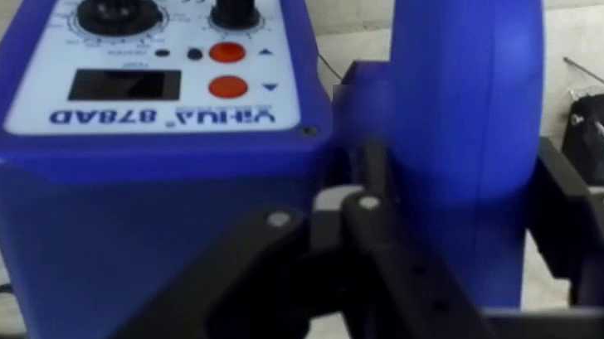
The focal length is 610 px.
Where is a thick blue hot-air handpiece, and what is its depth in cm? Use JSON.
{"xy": [470, 40], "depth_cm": 13.4}
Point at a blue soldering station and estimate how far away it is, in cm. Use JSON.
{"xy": [153, 125], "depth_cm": 16.9}
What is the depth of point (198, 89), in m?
0.183
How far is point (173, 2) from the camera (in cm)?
22.3
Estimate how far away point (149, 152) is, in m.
0.161
